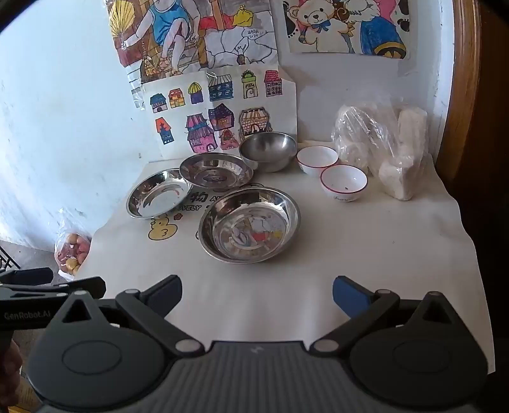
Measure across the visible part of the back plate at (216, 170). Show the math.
Actual size ≈ 16.4 cm
Edges: (179, 166), (252, 176)
Size in pixels = √((252 - 179)² + (176 - 166)²) = 74 px
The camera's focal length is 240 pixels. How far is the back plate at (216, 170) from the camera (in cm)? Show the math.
Depth = focal length × actual size / size in pixels = 240 × 16.4 / 74 = 53.2 cm
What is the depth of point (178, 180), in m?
0.544
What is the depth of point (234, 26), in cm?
36.3
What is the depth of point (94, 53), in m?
0.390
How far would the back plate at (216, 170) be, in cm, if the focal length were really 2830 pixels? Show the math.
Depth = focal length × actual size / size in pixels = 2830 × 16.4 / 74 = 627.2 cm
